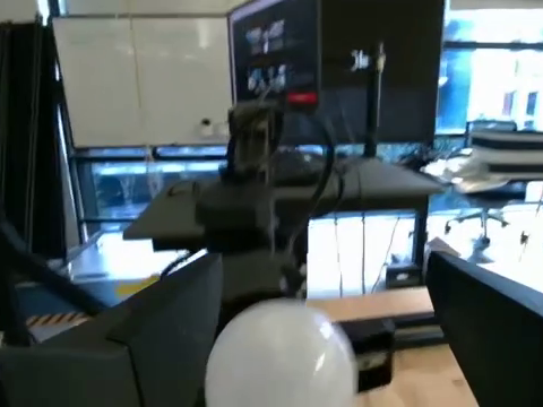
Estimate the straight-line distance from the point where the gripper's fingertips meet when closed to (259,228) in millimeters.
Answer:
179

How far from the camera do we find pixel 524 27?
3155mm

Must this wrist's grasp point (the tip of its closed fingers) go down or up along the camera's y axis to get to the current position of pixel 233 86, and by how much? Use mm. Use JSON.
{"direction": "up", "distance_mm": 429}

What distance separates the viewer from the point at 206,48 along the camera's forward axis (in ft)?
8.266

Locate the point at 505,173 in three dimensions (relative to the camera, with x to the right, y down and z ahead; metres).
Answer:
(1.299, -0.167, 1.953)

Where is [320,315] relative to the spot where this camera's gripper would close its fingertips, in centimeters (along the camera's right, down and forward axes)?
(0.3, 2.7, 4.0)

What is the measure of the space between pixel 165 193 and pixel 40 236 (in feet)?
6.290

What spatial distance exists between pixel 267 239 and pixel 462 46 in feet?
11.997

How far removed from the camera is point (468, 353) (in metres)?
0.082

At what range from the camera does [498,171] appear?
1.955 metres

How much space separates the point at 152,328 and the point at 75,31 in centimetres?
305.8

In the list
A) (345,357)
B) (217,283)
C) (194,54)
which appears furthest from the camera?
(194,54)

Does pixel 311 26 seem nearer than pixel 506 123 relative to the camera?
Yes

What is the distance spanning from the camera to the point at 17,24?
244.6 centimetres

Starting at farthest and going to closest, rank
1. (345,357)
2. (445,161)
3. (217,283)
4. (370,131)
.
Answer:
1. (445,161)
2. (370,131)
3. (345,357)
4. (217,283)

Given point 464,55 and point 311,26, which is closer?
point 311,26

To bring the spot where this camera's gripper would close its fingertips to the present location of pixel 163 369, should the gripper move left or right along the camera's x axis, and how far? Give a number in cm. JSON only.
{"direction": "left", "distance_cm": 3.8}

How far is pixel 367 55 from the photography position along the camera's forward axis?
1.187 metres

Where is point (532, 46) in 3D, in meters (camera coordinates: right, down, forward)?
(2.376, -1.430, 3.177)

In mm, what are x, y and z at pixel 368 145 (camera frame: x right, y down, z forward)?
(360, -216, 1342)

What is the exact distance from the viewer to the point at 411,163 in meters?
2.362

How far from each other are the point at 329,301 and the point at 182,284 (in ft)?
2.344

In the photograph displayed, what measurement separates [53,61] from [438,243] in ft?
9.767

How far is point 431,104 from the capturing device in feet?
10.044

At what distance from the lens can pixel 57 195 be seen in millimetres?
2605

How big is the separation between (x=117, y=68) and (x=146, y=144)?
0.542 m

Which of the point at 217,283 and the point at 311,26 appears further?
the point at 311,26
